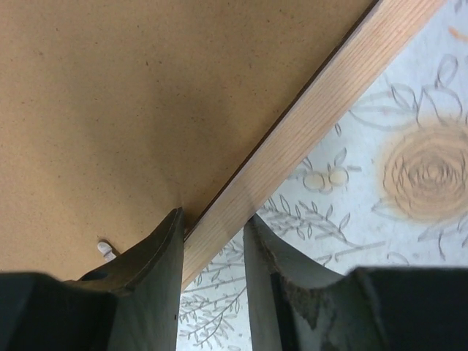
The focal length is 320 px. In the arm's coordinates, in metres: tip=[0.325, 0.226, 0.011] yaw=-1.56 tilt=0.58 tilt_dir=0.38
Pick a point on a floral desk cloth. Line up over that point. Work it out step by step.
Floral desk cloth: pixel (401, 195)
Spot straight below the gripper: (214, 217)
Error right in the image ≈ 0.080 m
Error up in the image ≈ 0.015 m
Image right, in the arm's axes = (cos(yaw), sin(yaw)) = (cos(-1.56), sin(-1.56)) = (0.011, -1.000)
Image up, in the arm's axes = (-sin(yaw), cos(yaw)) = (1.000, 0.011)
Move = error right * image right + error up * image up = 0.080 * (0.011, -1.000) + 0.015 * (1.000, 0.011) = (0.016, -0.080) m
Goal = tip + move = (0.325, 0.226) + (0.016, -0.080) = (0.341, 0.146) m
Distance to move = sqrt(0.016^2 + (-0.080)^2) = 0.082 m
Lined up before the move (within 0.02 m)? 0.082 >= 0.02, so no
